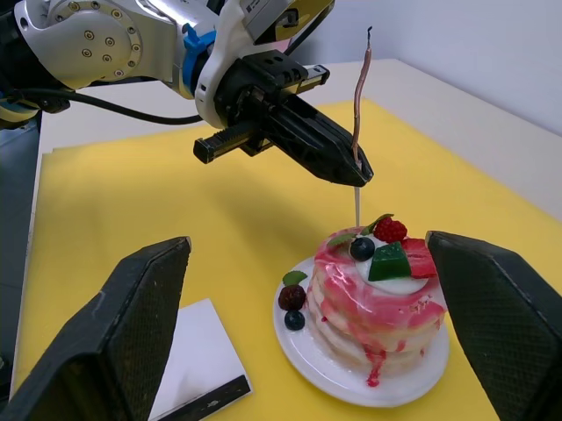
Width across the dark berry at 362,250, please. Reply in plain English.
Probably around 1.4cm.

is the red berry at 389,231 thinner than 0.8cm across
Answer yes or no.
no

